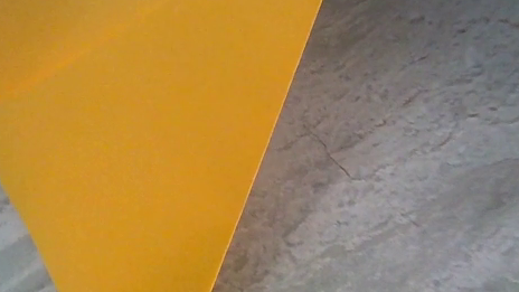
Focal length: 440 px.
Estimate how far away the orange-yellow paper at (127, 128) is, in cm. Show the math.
Actual size ≈ 6.8 cm
Edges: (25, 89), (253, 176)
Size in pixels = √((253 - 25)² + (176 - 89)²) = 244 px
Depth = focal length · actual size / size in pixels = 440 · 6.8 / 244 = 12.3 cm
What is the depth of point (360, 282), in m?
0.13
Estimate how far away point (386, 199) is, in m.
0.13
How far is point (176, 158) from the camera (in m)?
0.12
